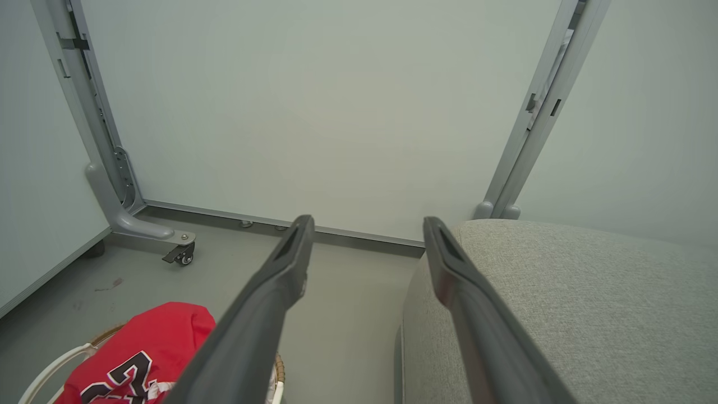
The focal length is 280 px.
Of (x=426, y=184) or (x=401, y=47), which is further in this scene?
(x=426, y=184)

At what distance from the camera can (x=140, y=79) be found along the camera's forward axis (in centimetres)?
61.7

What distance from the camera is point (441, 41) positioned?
0.534m

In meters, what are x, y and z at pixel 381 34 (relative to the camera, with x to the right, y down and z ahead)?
(0.045, -0.331, 0.537)

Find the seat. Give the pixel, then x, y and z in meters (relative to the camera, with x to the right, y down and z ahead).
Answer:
(588,302), at (0.239, 0.105, 0.277)

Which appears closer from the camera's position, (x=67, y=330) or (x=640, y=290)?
(x=640, y=290)

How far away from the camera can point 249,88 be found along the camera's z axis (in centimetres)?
61.0

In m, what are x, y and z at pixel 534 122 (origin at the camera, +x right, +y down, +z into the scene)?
(0.391, -0.177, 0.601)

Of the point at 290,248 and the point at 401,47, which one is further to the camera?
the point at 401,47

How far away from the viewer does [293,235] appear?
9.7 cm

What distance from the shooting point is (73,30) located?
1.797 ft

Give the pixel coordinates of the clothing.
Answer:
[140, 353]

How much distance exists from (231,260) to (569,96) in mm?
898

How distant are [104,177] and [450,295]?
0.821 meters

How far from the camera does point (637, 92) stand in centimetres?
53.9

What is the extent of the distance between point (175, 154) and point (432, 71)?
2.188 feet

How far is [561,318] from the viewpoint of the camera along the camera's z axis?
0.264 m

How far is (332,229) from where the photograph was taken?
79.1 centimetres

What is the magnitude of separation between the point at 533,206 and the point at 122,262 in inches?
42.24
